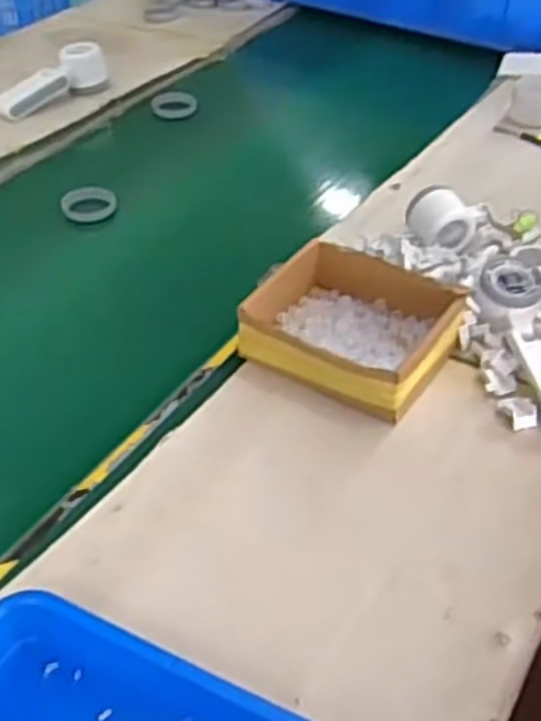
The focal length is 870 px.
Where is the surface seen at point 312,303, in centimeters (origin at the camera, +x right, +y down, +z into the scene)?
(4.2, -5.6, 86.9)

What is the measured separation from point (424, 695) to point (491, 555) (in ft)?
0.405

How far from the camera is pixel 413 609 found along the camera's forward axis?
602mm

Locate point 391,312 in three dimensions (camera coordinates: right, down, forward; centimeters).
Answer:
(11.8, -4.6, 85.2)

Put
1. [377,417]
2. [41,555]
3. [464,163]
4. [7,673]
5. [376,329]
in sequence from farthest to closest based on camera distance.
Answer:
[464,163] → [376,329] → [377,417] → [41,555] → [7,673]

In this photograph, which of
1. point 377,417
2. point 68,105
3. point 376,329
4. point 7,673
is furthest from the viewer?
point 68,105

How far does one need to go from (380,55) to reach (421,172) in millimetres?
620

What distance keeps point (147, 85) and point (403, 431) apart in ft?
2.709

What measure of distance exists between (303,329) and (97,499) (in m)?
0.261

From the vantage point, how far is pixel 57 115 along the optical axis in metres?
1.272

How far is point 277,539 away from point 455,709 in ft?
0.603

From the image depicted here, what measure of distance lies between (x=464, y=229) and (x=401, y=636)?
0.493 meters

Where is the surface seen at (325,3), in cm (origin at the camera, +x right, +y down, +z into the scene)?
(10.4, -66.3, 164.1)

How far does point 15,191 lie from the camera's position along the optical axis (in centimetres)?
106.5

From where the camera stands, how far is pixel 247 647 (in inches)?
22.69

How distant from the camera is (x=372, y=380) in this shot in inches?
28.77

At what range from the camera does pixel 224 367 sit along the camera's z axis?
0.804 metres

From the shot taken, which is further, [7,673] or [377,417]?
[377,417]

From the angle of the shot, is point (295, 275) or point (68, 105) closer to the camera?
point (295, 275)

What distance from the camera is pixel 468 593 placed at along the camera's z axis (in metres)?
0.602

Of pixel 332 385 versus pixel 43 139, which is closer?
pixel 332 385

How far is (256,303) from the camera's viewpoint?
0.786 meters

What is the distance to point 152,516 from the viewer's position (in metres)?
0.656
